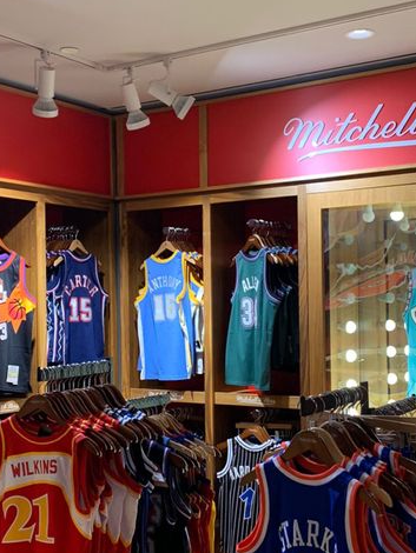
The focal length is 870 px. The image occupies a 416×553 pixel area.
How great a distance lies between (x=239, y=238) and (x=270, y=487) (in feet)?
9.42

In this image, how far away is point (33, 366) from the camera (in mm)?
4391

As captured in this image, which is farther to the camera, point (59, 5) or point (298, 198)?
point (298, 198)

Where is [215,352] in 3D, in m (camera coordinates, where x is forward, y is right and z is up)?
(4.65, 0.04, -0.41)

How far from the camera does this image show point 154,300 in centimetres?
484

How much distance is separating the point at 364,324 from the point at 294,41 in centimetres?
140

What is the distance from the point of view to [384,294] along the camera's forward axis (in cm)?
424

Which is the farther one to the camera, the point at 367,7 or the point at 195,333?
the point at 195,333

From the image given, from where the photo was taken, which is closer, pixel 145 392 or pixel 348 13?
pixel 348 13

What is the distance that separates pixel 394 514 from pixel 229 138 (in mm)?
2908

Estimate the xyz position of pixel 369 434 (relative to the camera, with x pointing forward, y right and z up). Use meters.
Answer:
(2.33, 0.44, -0.43)

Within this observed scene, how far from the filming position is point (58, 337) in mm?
4602

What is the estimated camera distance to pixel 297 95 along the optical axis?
14.7 feet

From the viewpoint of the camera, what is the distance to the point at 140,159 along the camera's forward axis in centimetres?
502

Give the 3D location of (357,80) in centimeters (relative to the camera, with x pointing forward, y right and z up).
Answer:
(430, 73, 96)

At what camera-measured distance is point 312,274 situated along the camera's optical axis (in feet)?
14.2

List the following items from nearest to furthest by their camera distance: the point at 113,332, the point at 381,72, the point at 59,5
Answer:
the point at 59,5 → the point at 381,72 → the point at 113,332

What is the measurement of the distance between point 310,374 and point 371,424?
6.13 ft

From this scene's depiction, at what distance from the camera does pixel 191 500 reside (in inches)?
104

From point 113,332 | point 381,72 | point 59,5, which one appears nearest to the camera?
point 59,5

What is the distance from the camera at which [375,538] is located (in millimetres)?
1997

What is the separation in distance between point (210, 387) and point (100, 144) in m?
1.57

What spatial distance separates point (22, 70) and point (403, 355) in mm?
2309
